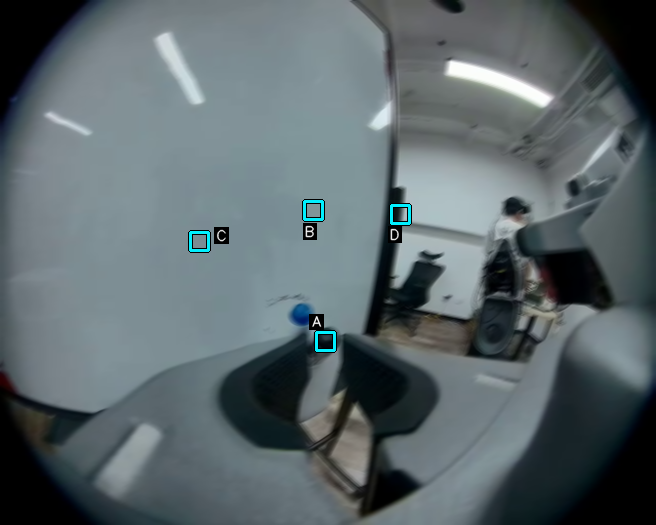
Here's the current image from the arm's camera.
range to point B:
16.6 centimetres
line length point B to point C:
11.4 centimetres
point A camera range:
10.2 centimetres
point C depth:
10.2 centimetres
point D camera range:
26.6 centimetres
